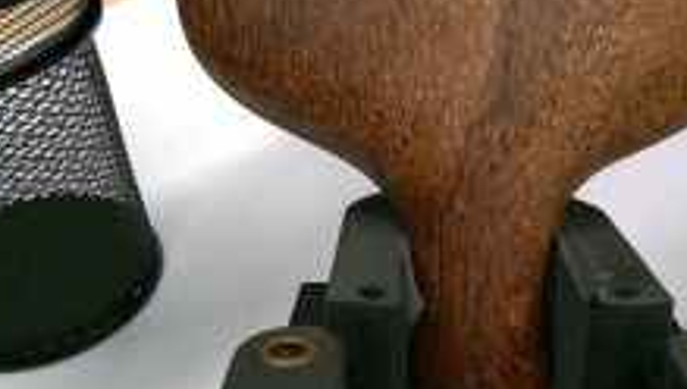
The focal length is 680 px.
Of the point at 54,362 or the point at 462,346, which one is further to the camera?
the point at 54,362

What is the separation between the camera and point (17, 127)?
0.600ft

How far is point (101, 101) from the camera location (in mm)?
206

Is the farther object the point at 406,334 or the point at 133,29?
the point at 133,29

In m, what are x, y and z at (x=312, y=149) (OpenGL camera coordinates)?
(-0.013, 0.020, -0.311)

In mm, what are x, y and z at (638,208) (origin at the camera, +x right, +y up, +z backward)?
(123, -6, -273)

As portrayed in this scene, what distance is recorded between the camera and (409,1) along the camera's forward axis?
0.086 metres

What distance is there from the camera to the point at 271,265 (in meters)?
0.255

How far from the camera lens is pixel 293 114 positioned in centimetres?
8.8

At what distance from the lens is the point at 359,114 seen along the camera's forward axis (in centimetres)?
8.6

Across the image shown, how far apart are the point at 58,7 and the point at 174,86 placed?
141mm

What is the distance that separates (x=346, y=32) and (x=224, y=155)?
0.228 metres

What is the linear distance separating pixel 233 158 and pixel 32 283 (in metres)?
0.113

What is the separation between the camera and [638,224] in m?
0.266

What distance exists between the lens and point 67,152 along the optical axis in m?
0.197

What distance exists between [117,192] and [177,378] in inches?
2.37

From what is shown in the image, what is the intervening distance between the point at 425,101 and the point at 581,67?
20mm

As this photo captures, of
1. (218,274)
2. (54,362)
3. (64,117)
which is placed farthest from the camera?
(218,274)

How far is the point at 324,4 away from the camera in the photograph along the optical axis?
87 mm

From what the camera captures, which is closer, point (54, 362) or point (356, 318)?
point (356, 318)

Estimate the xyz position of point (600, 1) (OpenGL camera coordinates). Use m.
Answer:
(0.032, 0.024, -0.083)

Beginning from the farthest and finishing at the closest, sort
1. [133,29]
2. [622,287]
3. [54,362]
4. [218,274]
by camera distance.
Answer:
1. [133,29]
2. [218,274]
3. [54,362]
4. [622,287]

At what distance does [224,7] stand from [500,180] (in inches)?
1.58
